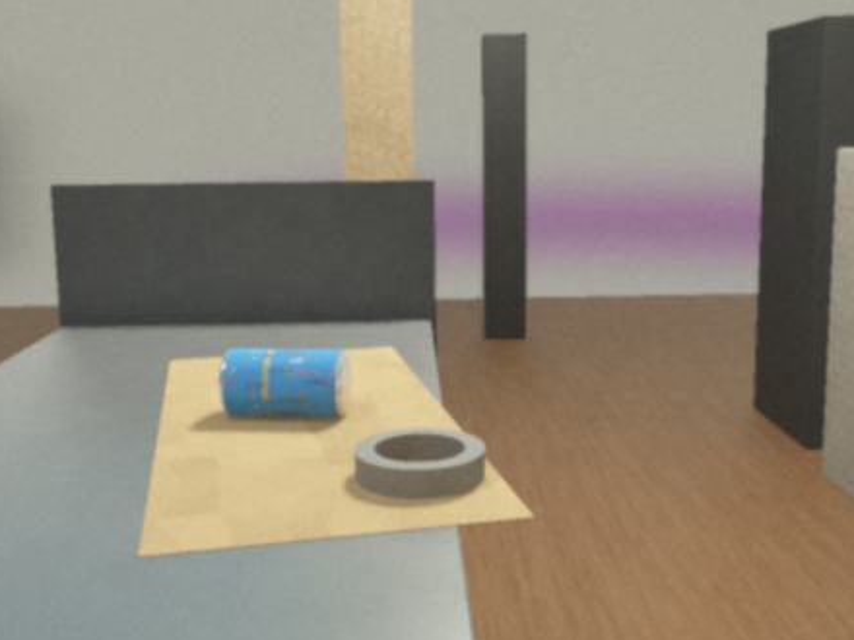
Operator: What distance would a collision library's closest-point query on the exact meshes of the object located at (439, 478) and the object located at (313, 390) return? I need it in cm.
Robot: ~11.3 cm
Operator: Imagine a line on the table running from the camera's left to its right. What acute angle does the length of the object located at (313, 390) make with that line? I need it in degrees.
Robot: ~6°
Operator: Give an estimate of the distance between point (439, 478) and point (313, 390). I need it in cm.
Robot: ~23.2 cm
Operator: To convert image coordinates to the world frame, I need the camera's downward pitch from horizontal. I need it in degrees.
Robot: ~11°
